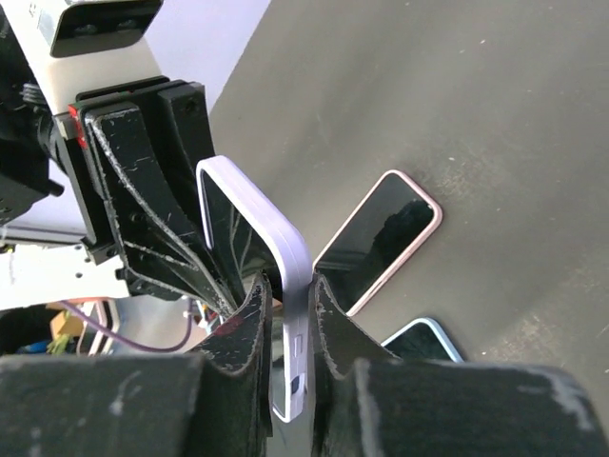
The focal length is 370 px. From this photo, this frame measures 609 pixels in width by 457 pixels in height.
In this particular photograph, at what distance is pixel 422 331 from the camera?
326 millimetres

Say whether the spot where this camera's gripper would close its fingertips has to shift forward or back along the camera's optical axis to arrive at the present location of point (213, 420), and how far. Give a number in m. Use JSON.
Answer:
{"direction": "back", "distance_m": 0.106}

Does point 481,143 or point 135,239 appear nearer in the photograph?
point 135,239

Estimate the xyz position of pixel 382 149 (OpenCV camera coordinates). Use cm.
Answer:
(8.1, -8.6, 39.1)

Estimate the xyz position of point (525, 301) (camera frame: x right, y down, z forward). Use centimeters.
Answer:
(17.0, 5.3, 28.3)

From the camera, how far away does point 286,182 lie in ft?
1.60

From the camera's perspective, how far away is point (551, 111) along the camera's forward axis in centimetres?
28.6

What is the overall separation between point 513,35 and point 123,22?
1.005 ft

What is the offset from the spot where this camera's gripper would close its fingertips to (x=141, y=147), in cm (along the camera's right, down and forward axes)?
(-7.4, -6.0, 2.7)

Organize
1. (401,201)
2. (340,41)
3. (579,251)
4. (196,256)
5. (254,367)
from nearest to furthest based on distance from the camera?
(254,367)
(196,256)
(579,251)
(401,201)
(340,41)

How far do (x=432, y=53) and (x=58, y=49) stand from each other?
324mm

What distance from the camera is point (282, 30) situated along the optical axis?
0.53 metres

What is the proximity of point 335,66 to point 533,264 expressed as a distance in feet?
1.03

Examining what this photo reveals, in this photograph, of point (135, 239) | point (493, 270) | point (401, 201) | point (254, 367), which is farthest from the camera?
point (401, 201)

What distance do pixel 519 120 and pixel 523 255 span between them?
0.11 metres

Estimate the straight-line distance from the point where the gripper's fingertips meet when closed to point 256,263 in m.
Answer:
0.02

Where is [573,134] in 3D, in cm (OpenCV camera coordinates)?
(20.0, -7.2, 27.4)

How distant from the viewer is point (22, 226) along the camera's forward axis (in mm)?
691

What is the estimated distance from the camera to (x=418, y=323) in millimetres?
330

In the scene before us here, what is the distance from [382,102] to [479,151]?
4.88 inches

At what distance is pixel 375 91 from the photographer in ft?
1.33

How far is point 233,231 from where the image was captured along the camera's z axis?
0.17m

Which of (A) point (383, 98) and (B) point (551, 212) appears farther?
(A) point (383, 98)

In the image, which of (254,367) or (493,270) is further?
(493,270)

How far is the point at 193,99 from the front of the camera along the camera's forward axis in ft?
0.62

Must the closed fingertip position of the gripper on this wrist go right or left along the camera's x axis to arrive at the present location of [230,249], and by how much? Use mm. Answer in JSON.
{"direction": "left", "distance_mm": 32}
